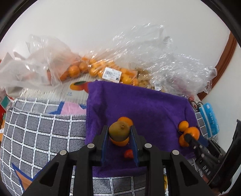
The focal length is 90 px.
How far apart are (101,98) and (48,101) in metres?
0.15

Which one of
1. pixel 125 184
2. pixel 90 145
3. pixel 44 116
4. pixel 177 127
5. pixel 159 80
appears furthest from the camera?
pixel 159 80

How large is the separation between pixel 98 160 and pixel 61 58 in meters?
0.21

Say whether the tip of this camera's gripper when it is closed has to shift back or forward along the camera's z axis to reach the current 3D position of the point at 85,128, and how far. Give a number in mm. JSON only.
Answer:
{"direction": "forward", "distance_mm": 47}

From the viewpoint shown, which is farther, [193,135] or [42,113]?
[42,113]

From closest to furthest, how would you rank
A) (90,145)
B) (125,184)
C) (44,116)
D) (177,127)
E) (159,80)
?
(90,145)
(125,184)
(44,116)
(177,127)
(159,80)

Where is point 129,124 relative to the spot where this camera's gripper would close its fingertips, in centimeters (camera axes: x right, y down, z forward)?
(2.1, 0.4, 5.1)

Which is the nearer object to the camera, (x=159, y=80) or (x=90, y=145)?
(x=90, y=145)

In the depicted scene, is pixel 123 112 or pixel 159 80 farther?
pixel 159 80

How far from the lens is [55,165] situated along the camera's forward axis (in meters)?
0.05

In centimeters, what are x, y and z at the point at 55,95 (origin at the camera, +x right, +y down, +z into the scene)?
(-17.1, -2.5, 20.7)

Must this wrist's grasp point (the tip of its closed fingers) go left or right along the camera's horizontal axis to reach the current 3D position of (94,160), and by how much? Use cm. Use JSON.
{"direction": "left", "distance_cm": 1.9}

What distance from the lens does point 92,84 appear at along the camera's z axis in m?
0.22

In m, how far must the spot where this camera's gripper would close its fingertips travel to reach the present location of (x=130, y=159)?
0.08

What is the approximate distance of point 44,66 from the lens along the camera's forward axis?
0.13 meters

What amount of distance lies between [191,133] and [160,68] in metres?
0.22

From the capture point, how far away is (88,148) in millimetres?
70

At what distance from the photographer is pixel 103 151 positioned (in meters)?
0.07

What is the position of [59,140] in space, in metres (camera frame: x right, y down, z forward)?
(-0.121, 0.072, 0.150)

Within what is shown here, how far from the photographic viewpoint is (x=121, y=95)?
0.789ft

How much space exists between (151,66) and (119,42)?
0.430 ft

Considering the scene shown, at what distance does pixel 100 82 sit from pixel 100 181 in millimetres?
220

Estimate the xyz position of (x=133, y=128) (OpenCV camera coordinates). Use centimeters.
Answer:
(1.7, 2.8, 10.6)

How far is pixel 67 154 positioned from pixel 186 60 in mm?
343

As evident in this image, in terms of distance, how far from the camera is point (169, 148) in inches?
7.61

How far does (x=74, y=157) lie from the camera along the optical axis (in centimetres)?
6.4

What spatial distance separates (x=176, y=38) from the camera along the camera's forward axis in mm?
248
